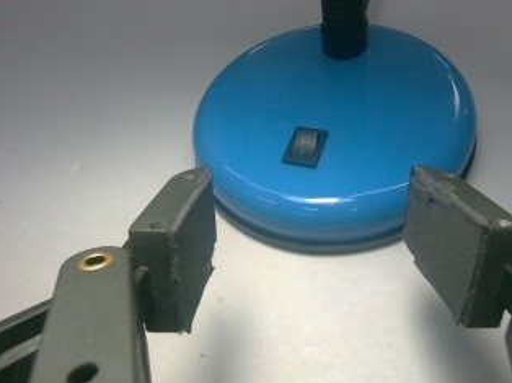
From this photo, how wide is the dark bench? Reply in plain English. This image doesn't seem to have a dark bench in it.
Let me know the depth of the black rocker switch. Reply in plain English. The black rocker switch appears at a camera distance of 15.2 centimeters.
